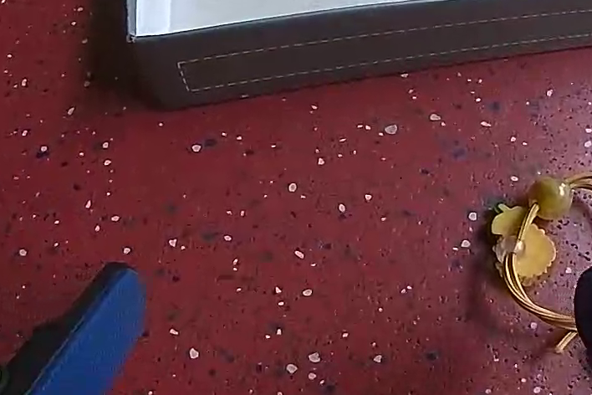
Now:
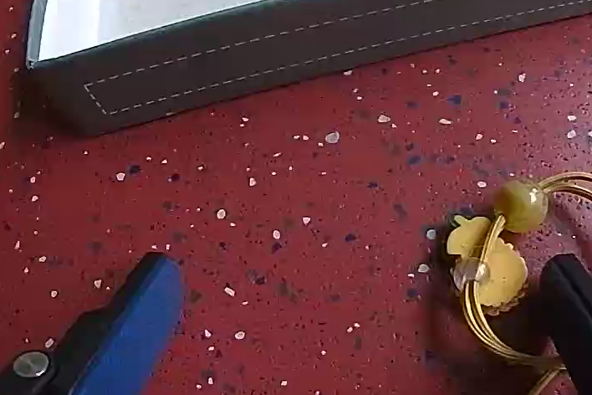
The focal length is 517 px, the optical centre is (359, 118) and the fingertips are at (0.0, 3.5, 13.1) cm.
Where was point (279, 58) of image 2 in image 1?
[346, 57]
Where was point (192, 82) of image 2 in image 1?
[270, 70]
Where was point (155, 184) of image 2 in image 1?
[230, 157]
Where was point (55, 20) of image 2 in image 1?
[142, 0]
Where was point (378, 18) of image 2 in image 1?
[431, 33]
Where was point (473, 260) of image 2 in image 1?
[512, 239]
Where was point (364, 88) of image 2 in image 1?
[418, 89]
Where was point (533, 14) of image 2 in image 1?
[562, 40]
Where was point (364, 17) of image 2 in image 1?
[419, 31]
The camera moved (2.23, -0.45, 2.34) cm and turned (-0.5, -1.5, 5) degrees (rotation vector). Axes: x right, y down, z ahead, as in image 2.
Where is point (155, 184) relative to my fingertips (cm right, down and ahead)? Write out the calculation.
In image 1: (230, 157)
Lens distortion: too large to triangulate
Depth by eye ~ 13.7 cm
Right of the camera ~ -5.8 cm
Down from the camera ~ 1.8 cm
From the fingertips = (right, down, depth) - fingertips = (-5.8, 1.8, 13.7) - (0.0, 3.5, 13.1) = (-5.8, -1.7, 0.6) cm
Between the fingers? no
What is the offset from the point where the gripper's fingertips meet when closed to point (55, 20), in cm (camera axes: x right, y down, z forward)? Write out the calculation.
In image 1: (142, 0)
Lens distortion: too large to triangulate
Depth by eye ~ 13.6 cm
Right of the camera ~ -9.3 cm
Down from the camera ~ -3.0 cm
From the fingertips = (right, down, depth) - fingertips = (-9.3, -3.0, 13.6) - (0.0, 3.5, 13.1) = (-9.3, -6.5, 0.5) cm
Between the fingers? no
